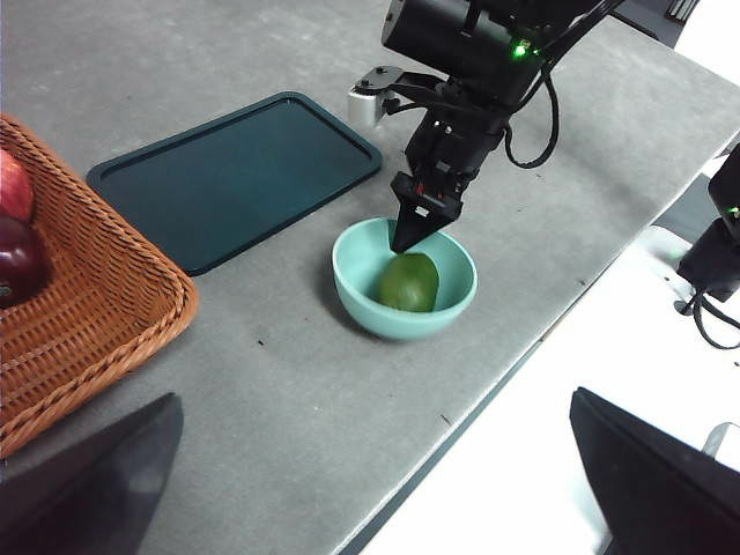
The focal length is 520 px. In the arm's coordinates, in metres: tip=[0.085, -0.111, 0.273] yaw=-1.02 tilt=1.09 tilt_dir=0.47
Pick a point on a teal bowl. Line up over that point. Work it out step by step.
Teal bowl: pixel (361, 254)
Spot straight below the gripper: below the image
Gap right in the image: about 0.014 m
Gap up in the image: about 0.260 m
Image right, in the arm's axes = (cos(yaw), sin(yaw)) = (cos(-1.02), sin(-1.02)) = (0.523, -0.852)
Image up, in the arm's axes = (-sin(yaw), cos(yaw)) = (0.852, 0.523)
Move = gap right * image right + gap up * image up = 0.014 * (0.523, -0.852) + 0.260 * (0.852, 0.523) = (0.229, 0.124) m
Target = tip + move = (0.085, -0.111) + (0.229, 0.124) = (0.314, 0.013) m
Distance to move = sqrt(0.229^2 + 0.124^2) = 0.260 m
Already lined up (within 0.02 m)? 0.260 >= 0.02, so no
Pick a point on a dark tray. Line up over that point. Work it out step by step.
Dark tray: pixel (212, 190)
Spot straight below the gripper: below the image
Gap right in the image: about -0.132 m
Gap up in the image: about 0.345 m
Image right, in the arm's axes = (cos(yaw), sin(yaw)) = (cos(-1.02), sin(-1.02)) = (0.523, -0.852)
Image up, in the arm's axes = (-sin(yaw), cos(yaw)) = (0.852, 0.523)
Move = gap right * image right + gap up * image up = -0.132 * (0.523, -0.852) + 0.345 * (0.852, 0.523) = (0.225, 0.293) m
Target = tip + move = (0.085, -0.111) + (0.225, 0.293) = (0.310, 0.182) m
Distance to move = sqrt(0.225^2 + 0.293^2) = 0.369 m
Already lined up (within 0.02 m)? 0.369 >= 0.02, so no
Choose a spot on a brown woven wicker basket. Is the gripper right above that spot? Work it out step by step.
Brown woven wicker basket: pixel (117, 301)
Spot straight below the gripper: below the image
Gap right in the image: about -0.174 m
Gap up in the image: about 0.200 m
Image right, in the arm's axes = (cos(yaw), sin(yaw)) = (cos(-1.02), sin(-1.02)) = (0.523, -0.852)
Image up, in the arm's axes = (-sin(yaw), cos(yaw)) = (0.852, 0.523)
Move = gap right * image right + gap up * image up = -0.174 * (0.523, -0.852) + 0.200 * (0.852, 0.523) = (0.079, 0.253) m
Target = tip + move = (0.085, -0.111) + (0.079, 0.253) = (0.164, 0.142) m
Distance to move = sqrt(0.079^2 + 0.253^2) = 0.265 m
Lined up (within 0.02 m)? 0.265 >= 0.02, so no
